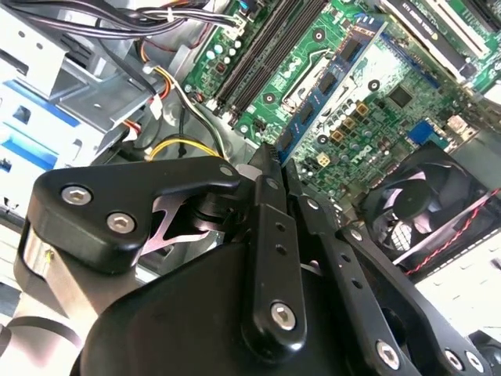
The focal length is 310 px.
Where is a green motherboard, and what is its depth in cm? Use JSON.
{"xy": [397, 101], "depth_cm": 31.4}
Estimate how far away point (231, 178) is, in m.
0.114
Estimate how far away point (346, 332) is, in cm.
7.2
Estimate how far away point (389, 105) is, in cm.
31.9
